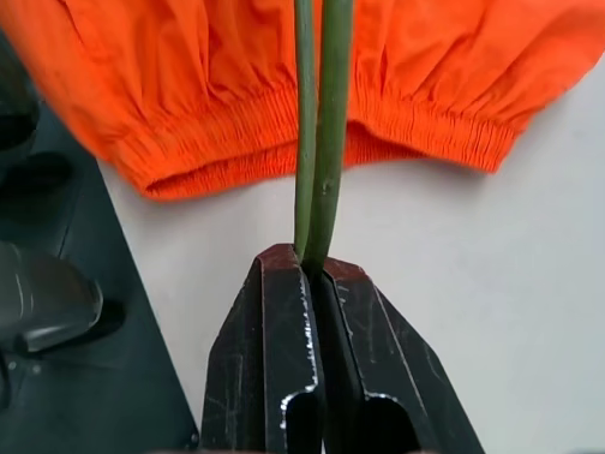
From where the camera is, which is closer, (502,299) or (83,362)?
(502,299)

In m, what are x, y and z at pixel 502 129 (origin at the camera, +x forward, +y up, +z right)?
(0.218, 0.044, 0.089)

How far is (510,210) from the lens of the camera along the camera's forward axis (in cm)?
24.0

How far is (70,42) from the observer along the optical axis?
0.580 feet

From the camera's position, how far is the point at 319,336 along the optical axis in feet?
0.238

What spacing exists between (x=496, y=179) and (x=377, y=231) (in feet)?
0.219

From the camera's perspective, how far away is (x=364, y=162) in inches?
8.65

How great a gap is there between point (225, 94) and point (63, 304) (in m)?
0.355

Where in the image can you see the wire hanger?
(322, 91)

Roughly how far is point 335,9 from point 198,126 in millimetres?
135

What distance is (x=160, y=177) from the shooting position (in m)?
0.181

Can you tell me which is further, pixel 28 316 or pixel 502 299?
pixel 28 316

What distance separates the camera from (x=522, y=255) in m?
0.240

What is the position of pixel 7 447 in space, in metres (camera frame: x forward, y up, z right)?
(0.746, -0.370, -0.494)

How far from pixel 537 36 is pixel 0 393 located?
889 millimetres

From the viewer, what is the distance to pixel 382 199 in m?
0.226

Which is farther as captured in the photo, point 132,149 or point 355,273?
point 132,149

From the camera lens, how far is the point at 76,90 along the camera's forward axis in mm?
173
